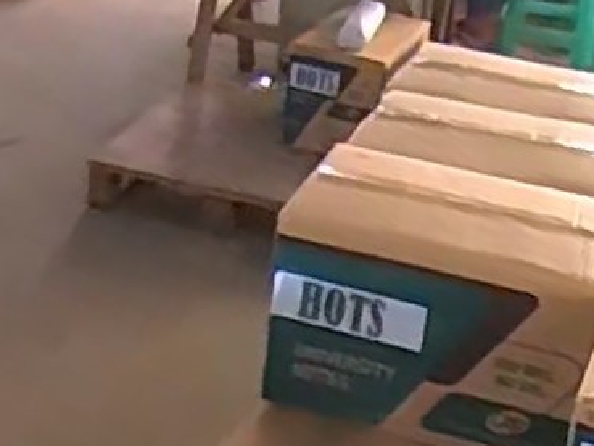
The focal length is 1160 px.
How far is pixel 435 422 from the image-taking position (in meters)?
1.596

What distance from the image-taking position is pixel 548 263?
4.938ft

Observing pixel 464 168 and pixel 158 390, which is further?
pixel 158 390

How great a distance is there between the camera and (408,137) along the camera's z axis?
187.6 centimetres

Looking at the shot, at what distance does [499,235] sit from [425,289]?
0.123 metres

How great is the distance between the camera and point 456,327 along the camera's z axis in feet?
5.141

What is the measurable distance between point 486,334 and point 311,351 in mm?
240

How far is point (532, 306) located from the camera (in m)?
1.514

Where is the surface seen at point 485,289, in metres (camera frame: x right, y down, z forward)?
(0.249, 0.087, 1.540)

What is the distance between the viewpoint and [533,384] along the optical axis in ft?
5.047

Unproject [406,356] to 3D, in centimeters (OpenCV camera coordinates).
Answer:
(14.9, 18.1, 159.9)

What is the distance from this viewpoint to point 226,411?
7.648ft

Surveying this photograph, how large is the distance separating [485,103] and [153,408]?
2.952 ft

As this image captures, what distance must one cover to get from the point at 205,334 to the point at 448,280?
944 mm

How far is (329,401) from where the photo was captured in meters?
1.621

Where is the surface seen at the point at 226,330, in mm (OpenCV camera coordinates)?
(-144, 219, 2406)

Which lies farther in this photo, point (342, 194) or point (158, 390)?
point (158, 390)

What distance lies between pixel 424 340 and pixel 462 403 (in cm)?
9.8

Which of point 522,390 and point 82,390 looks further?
point 82,390

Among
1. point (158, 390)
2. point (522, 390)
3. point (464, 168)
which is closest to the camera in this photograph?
point (522, 390)

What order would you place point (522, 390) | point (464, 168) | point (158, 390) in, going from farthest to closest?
point (158, 390), point (464, 168), point (522, 390)

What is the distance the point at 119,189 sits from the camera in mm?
2500

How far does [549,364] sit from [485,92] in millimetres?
713
